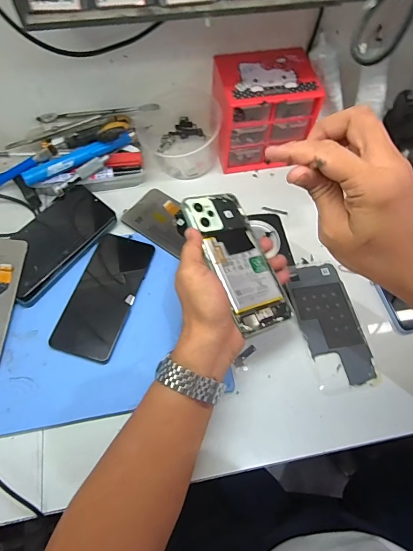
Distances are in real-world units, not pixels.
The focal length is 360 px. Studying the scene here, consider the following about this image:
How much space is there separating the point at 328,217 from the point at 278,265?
13.6cm

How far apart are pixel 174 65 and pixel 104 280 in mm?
419

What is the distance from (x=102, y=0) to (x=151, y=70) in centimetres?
18.9

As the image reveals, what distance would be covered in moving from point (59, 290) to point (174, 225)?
167mm

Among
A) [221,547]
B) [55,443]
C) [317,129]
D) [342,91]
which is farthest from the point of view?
[342,91]

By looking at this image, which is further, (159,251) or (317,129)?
(159,251)

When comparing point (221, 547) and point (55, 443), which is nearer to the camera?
point (55, 443)

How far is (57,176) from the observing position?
484 millimetres

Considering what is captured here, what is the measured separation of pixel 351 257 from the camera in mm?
275

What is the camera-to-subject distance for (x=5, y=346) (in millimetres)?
400

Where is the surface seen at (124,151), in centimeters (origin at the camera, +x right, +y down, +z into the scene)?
(-11.7, -17.8, 52.1)

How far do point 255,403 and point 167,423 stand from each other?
0.125 metres

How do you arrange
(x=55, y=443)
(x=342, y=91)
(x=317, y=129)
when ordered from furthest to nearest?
1. (x=342, y=91)
2. (x=55, y=443)
3. (x=317, y=129)

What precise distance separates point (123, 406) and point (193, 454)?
0.097m

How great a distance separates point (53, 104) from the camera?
0.495 metres

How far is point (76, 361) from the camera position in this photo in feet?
1.312

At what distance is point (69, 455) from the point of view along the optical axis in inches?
14.73

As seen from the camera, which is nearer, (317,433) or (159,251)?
(317,433)

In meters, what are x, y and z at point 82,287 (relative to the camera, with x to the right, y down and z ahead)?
(-0.238, 0.024, 0.697)

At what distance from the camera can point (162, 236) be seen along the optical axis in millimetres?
482

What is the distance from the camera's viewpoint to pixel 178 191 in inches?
20.49

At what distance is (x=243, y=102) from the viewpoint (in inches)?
17.58

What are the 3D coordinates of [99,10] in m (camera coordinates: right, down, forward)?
(-0.093, -0.229, 0.315)
